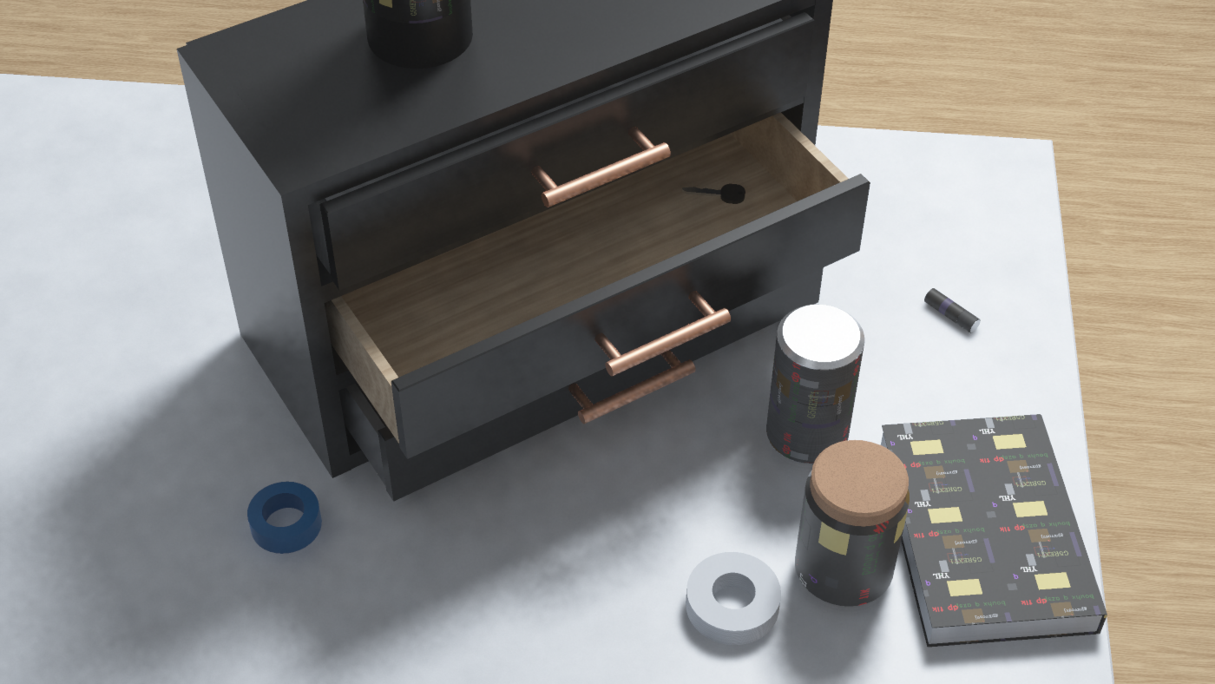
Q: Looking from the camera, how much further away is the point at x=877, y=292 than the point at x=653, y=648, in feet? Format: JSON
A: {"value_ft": 0.8}
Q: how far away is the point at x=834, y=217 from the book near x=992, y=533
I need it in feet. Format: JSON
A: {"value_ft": 0.9}
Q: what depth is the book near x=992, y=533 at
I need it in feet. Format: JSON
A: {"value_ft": 4.4}
